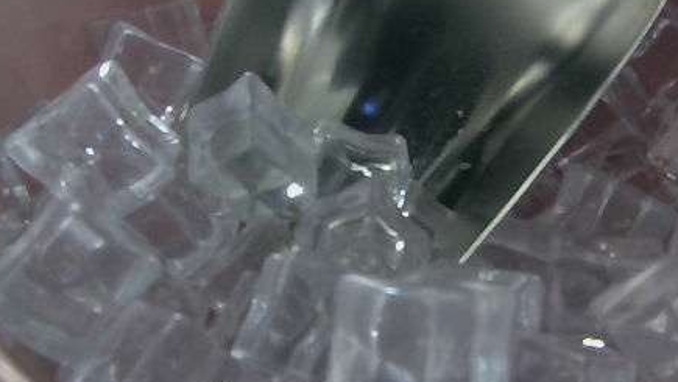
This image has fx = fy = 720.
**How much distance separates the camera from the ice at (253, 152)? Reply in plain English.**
The ice at (253, 152) appears at a camera distance of 16.6 centimetres.

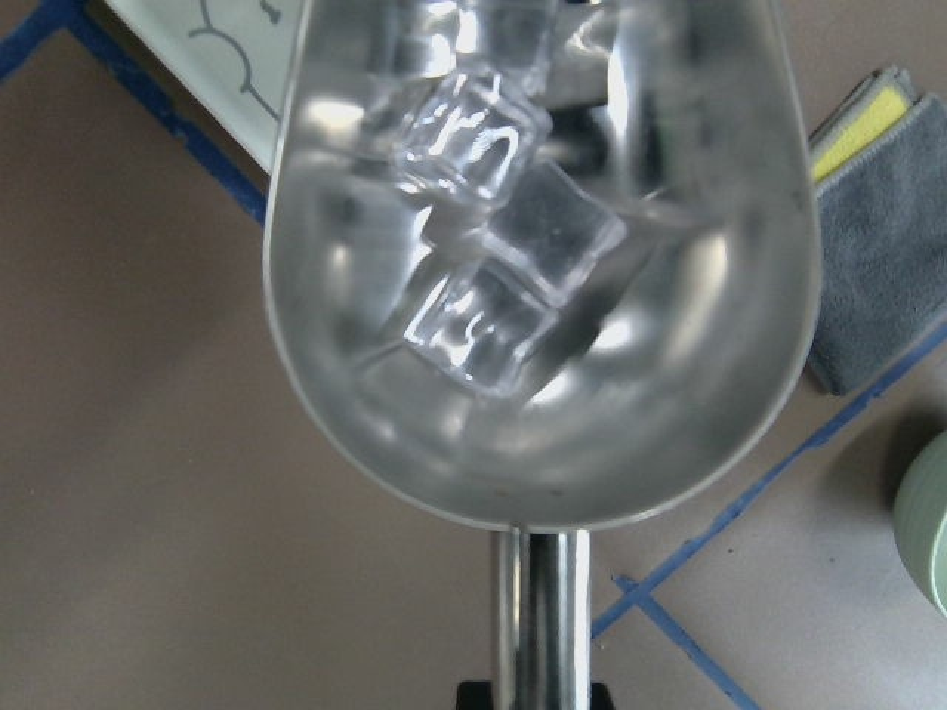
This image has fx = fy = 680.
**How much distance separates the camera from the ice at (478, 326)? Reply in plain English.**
The ice at (478, 326) appears at a camera distance of 12.8 centimetres.

